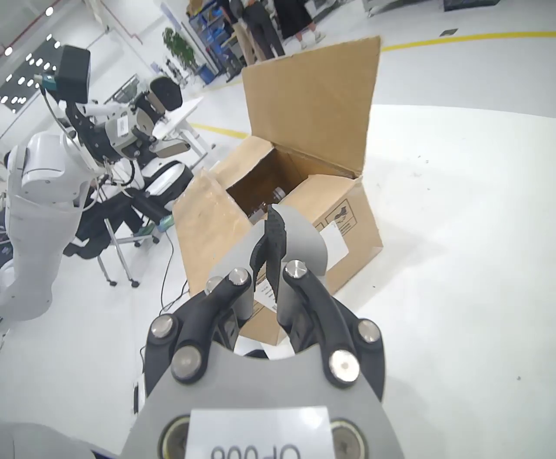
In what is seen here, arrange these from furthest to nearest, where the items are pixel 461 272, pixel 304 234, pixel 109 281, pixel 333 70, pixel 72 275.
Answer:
pixel 72 275
pixel 109 281
pixel 461 272
pixel 333 70
pixel 304 234

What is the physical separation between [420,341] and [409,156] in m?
0.322

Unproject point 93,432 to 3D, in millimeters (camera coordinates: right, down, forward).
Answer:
(-1085, 1298, 1149)

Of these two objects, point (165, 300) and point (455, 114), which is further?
point (165, 300)

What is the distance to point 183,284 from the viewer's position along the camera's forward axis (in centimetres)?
149.8

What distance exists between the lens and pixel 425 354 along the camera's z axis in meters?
0.225

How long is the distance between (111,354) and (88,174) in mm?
1739

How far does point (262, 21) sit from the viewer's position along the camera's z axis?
287.1 centimetres

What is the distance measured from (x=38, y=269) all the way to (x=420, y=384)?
0.596m

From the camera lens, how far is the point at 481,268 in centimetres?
23.8

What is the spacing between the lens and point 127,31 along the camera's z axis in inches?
194.59

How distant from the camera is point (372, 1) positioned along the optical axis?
242.5cm

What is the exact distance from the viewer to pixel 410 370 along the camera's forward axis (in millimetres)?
225

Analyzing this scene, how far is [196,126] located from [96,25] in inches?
187.36

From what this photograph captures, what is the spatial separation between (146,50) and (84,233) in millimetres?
6383

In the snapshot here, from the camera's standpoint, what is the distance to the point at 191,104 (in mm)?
2025

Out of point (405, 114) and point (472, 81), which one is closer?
point (405, 114)

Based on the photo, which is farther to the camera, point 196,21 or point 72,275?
point 196,21

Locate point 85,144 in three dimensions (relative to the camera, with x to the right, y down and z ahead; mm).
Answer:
(-272, -117, 298)

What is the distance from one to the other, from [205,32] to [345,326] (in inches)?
258.44

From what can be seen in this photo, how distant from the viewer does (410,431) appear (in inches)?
7.69

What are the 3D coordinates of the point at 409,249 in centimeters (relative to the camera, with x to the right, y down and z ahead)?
(20.8, 3.9, 29.8)

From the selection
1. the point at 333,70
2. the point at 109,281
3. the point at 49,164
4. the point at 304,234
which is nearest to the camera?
the point at 304,234
